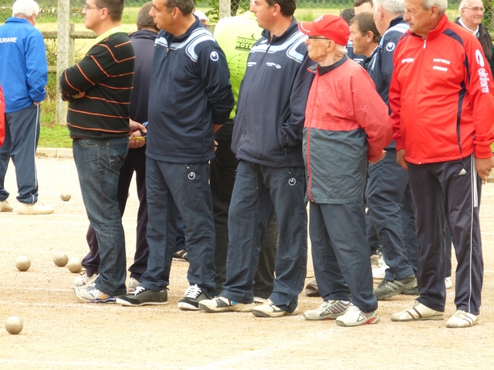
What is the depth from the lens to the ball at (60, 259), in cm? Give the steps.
Opposite edges: (52, 259), (68, 259)
Real span parallel to the image plane ≈ 9.5 cm
Span in the image = 68 − 52 = 16 px
Focal length ≈ 2970 px
Depth = focal length × real span ÷ span in the image = 2970 × 9.5 ÷ 16 = 1763.4 cm
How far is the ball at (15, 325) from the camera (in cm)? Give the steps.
Opposite edges: (14, 315), (14, 334)
Real span parallel to the image plane ≈ 9.4 cm
Span in the image = 334 − 315 = 19 px
Depth = focal length × real span ÷ span in the image = 2970 × 9.4 ÷ 19 = 1469.4 cm
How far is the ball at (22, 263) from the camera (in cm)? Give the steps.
Opposite edges: (22, 255), (22, 271)
Real span parallel to the image plane ≈ 9.6 cm
Span in the image = 271 − 255 = 16 px
Depth = focal length × real span ÷ span in the image = 2970 × 9.6 ÷ 16 = 1782.0 cm
